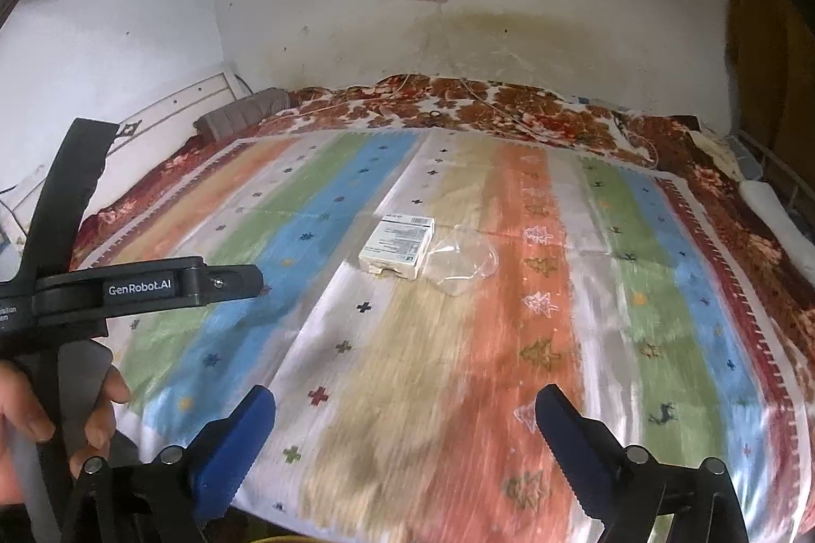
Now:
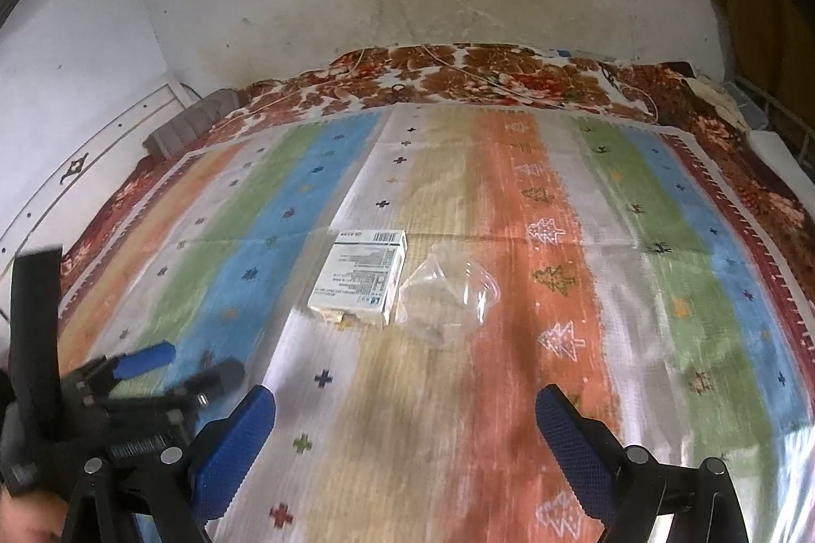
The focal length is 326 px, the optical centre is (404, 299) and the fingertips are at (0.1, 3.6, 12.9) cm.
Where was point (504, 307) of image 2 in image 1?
[501, 277]
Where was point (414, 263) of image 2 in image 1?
[438, 242]
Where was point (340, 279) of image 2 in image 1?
[385, 243]
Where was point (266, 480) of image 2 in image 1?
[309, 369]
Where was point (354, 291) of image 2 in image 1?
[394, 251]
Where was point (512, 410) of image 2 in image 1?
[500, 342]
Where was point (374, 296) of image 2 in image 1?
[409, 256]
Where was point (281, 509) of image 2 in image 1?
[319, 391]
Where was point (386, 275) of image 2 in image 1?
[419, 244]
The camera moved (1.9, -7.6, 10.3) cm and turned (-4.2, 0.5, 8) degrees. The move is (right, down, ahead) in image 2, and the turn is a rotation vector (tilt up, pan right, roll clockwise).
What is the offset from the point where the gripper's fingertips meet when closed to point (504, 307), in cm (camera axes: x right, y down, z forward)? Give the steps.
Same point in image 1: (501, 277)
Lens distortion: small
With the camera's turn undone = (501, 277) rotated by (4.2, -0.5, -8) degrees = (493, 240)
Disparity in y = 240 - 307 = -67 px
Pixels from centre = 240 - 299 = -59 px
Depth = (focal length * move down - pixels from centre * move ahead) / disparity = (326 * (-7.6) - (-59) * 10.3) / (-67) = (-2477.6 - (-607.7)) / (-67) = -1869.9 / (-67) = 27.9 cm
Right of the camera ≈ 8.8 cm
Down from the camera ≈ 0.7 cm
From the fingertips = (right, down, depth) - fingertips = (8.8, 0.7, 27.9) - (0.1, 3.6, 12.9) = (8.7, -2.9, 15.0) cm
Would closing now pinch that exact spot? no
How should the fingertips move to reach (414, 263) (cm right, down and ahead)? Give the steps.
Same point in image 1: (438, 242)
Lens distortion: small
With the camera's turn undone = (438, 242) rotated by (4.2, -0.5, -8) degrees = (426, 213)
Disparity in y = 213 - 263 = -50 px
Pixels from centre = 213 - 299 = -86 px
Depth = (focal length * move down - pixels from centre * move ahead) / disparity = (326 * (-7.6) - (-86) * 10.3) / (-50) = (-2477.6 - (-885.8)) / (-50) = -1591.8 / (-50) = 31.8 cm
Right of the camera = (x - centre x) * depth / focal length = (414 - 404) * 31.8 / 326 = 1.0 cm
Down from the camera = (y - centre y) * depth / focal length = (263 - 299) * 31.8 / 326 = -3.5 cm
From the fingertips = (right, down, depth) - fingertips = (1.0, -3.5, 31.8) - (0.1, 3.6, 12.9) = (0.9, -7.1, 18.9) cm
Would closing now pinch that exact spot? no
